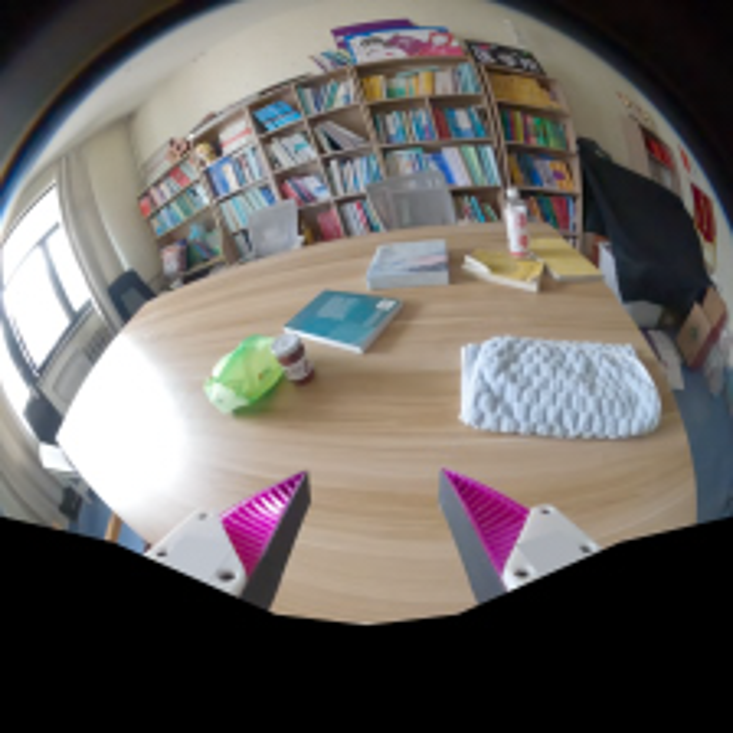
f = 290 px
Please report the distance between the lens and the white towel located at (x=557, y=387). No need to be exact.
35 cm.
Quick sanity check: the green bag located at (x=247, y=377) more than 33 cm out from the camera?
Yes.
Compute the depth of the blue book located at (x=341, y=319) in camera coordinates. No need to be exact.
64 cm.
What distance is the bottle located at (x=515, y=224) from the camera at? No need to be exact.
61 cm.
